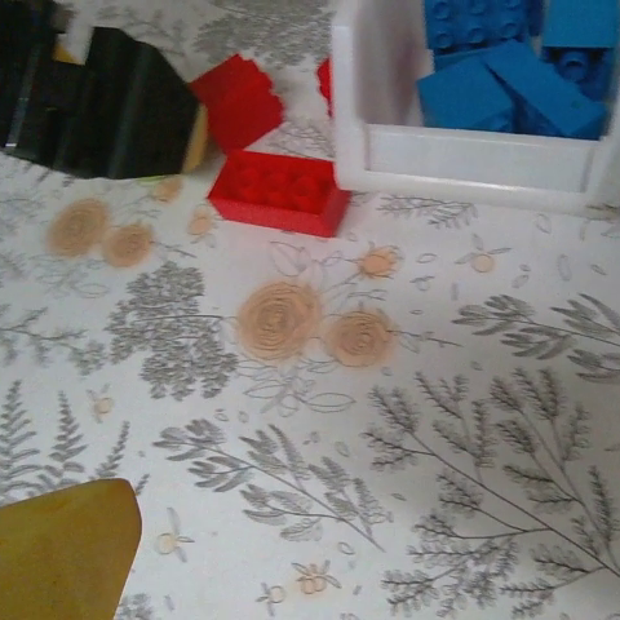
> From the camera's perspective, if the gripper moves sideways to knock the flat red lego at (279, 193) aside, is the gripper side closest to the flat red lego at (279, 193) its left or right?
left
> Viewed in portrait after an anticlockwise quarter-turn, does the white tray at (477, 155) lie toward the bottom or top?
top
